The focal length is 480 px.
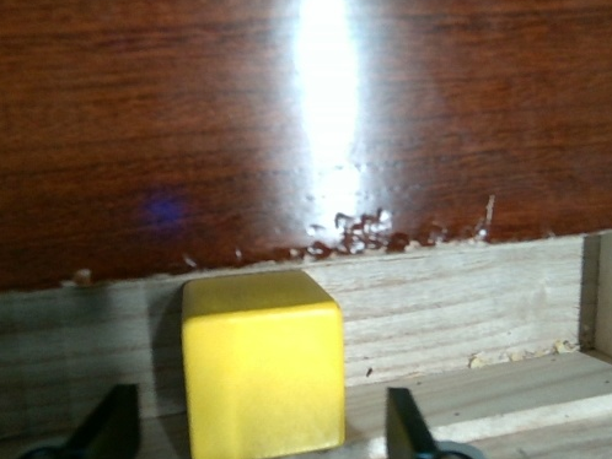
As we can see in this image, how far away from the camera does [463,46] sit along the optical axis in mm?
111

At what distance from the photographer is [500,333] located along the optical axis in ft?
0.74

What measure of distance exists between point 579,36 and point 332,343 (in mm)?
109

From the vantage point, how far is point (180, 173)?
9.8cm

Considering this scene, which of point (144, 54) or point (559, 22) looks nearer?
point (144, 54)

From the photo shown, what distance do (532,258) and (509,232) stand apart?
4.82 inches

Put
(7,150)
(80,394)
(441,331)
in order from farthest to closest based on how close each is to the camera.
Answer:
(441,331) > (80,394) > (7,150)

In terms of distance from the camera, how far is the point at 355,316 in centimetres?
20.8

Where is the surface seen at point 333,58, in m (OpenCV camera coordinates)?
(0.006, -0.037, 0.104)

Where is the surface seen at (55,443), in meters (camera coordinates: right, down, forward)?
(-0.095, 0.082, 0.178)

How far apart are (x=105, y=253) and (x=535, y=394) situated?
185 millimetres

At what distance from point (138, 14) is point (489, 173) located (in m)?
0.09

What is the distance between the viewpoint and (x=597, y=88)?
4.74 inches

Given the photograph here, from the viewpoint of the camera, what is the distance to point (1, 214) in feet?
0.30

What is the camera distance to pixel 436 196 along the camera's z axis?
0.11m

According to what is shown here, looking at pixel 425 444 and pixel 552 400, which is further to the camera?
pixel 552 400

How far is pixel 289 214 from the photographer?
10.4 cm

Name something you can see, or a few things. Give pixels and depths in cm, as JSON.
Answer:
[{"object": "inner wall", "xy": [443, 309], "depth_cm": 21.8}]
